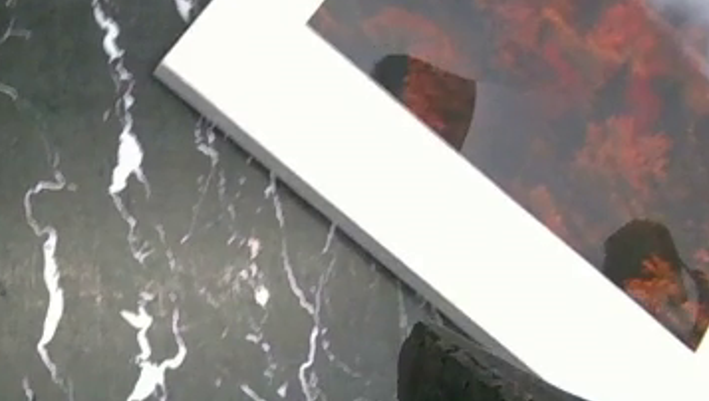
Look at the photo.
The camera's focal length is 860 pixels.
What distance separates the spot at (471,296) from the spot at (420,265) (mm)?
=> 29 mm
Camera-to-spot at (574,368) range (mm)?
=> 436 mm
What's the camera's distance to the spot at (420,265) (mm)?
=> 408 mm
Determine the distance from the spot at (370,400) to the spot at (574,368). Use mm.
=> 104 mm
